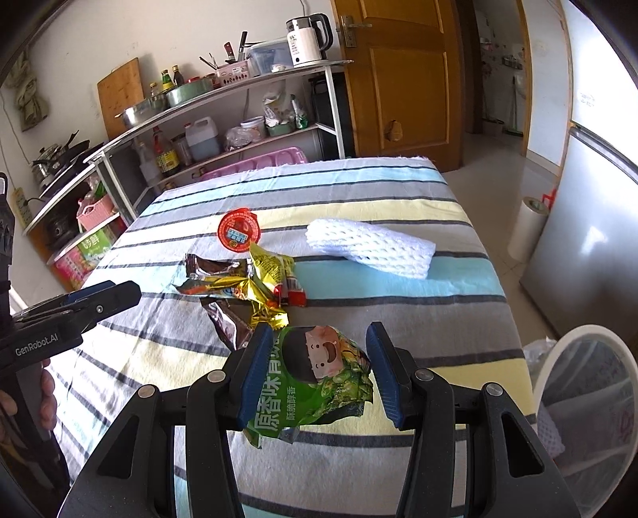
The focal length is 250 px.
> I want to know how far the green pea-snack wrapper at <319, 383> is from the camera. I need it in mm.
It's roughly 97 mm from the lens.
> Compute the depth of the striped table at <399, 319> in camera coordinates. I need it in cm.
17 cm, roughly.
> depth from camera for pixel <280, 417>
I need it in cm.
It's 9 cm away.
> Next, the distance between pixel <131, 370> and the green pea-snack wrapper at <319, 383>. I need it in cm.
I'd say 19 cm.
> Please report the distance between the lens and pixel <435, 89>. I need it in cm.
Roughly 97 cm.
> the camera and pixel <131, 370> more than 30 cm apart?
no
